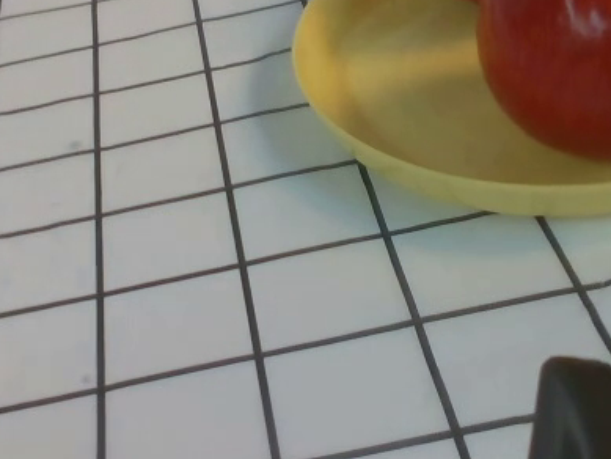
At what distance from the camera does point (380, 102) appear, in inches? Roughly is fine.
About 14 inches.

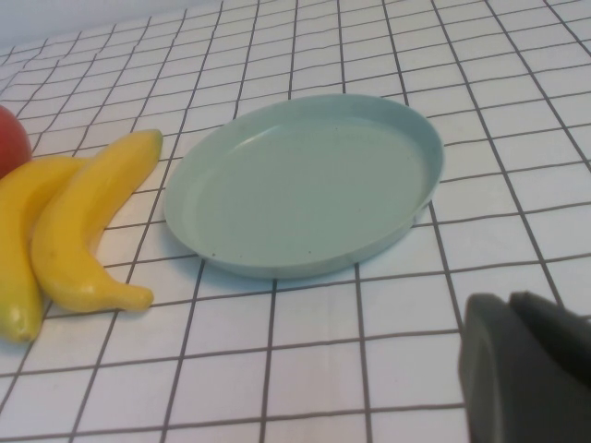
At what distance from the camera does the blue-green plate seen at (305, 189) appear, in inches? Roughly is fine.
About 16 inches.

